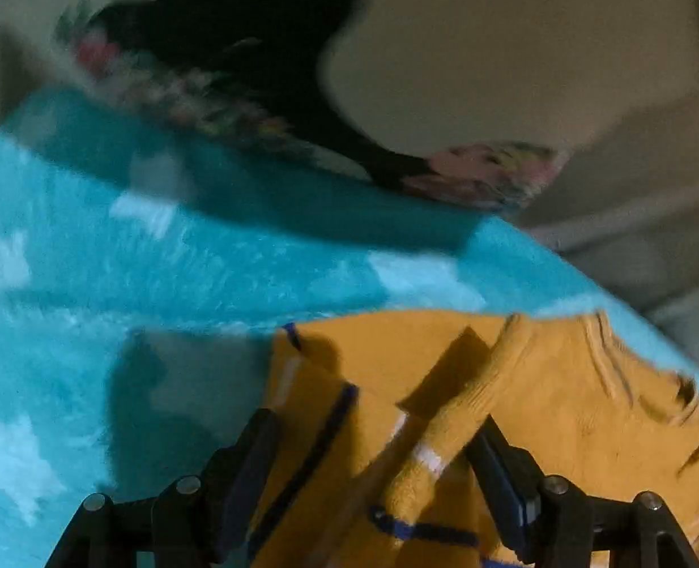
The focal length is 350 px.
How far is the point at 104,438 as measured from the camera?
10.4cm

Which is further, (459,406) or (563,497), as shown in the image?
(459,406)

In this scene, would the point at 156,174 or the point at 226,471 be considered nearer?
the point at 226,471

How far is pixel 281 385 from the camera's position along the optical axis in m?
0.11

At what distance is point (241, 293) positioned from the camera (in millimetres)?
141

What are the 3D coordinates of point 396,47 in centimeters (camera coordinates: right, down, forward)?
(1.2, -7.0, 8.5)

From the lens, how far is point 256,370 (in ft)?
0.42

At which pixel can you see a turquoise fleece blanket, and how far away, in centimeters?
(94, 312), 12.3 centimeters

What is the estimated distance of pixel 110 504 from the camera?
6.1 centimetres

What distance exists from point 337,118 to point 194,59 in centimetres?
6.1

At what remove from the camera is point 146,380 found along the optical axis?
4.64 inches

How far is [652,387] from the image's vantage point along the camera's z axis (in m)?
0.16

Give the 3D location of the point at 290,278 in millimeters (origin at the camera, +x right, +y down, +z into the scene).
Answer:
(-25, -3, 146)

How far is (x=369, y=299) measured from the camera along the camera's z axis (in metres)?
0.14

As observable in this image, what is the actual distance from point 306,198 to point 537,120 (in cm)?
10.8

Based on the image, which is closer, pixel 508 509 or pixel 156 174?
pixel 508 509

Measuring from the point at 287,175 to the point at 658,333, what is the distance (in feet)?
1.04

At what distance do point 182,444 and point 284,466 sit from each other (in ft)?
0.15

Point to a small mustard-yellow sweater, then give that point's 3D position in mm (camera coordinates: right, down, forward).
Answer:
(575, 397), at (113, 54, 142)
